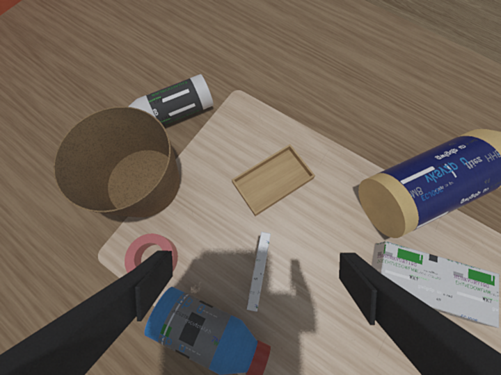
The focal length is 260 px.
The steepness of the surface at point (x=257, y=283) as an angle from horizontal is 1°.
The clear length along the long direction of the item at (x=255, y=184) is 8.3 cm.
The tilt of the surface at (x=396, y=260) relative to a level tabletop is 0°.
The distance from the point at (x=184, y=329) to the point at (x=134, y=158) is 21.3 cm.
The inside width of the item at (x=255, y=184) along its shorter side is 4.7 cm.
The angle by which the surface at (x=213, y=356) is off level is 20°.
